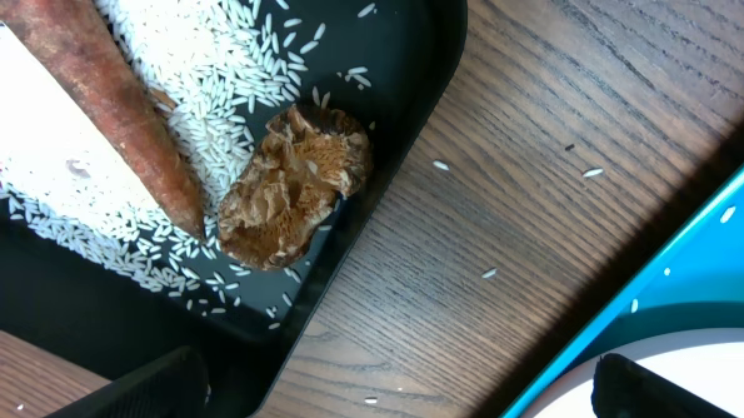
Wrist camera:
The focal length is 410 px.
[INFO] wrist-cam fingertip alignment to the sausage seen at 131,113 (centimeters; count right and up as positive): -9.5, 4.5
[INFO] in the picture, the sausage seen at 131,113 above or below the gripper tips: above
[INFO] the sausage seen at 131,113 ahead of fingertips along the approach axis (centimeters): 7.6
